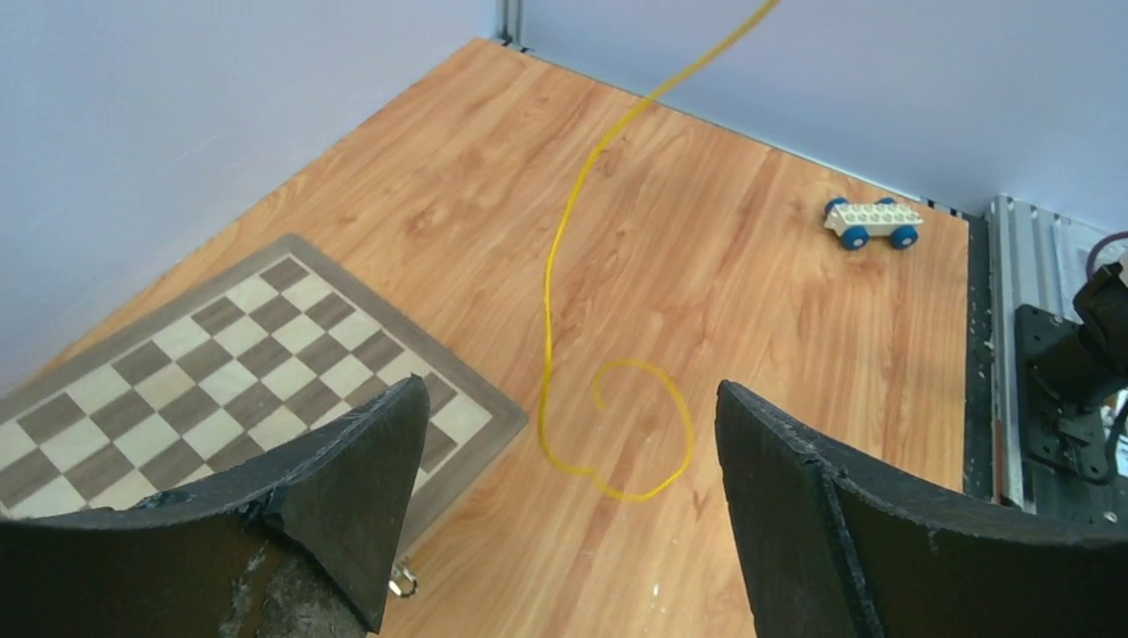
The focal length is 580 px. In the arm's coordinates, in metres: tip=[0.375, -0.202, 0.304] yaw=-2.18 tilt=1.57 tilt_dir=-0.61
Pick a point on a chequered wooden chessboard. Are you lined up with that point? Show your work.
Chequered wooden chessboard: at (280, 344)
Going straight down, the gripper lands at: (535, 627)
Error right in the image ≈ -0.211 m
Error up in the image ≈ 0.188 m
Image right, in the arm's axes = (cos(yaw), sin(yaw)) = (cos(-2.18), sin(-2.18)) = (-0.572, -0.820)
Image up, in the arm's axes = (-sin(yaw), cos(yaw)) = (0.820, -0.572)
Move = error right × image right + error up × image up = -0.211 × (-0.572, -0.820) + 0.188 × (0.820, -0.572) = (0.275, 0.065) m
Goal = tip + move = (0.375, -0.202) + (0.275, 0.065) = (0.650, -0.137) m
Distance to move = √(0.275² + 0.065²) = 0.283 m
Lined up (within 0.02 m)? 0.283 ≥ 0.02, so no
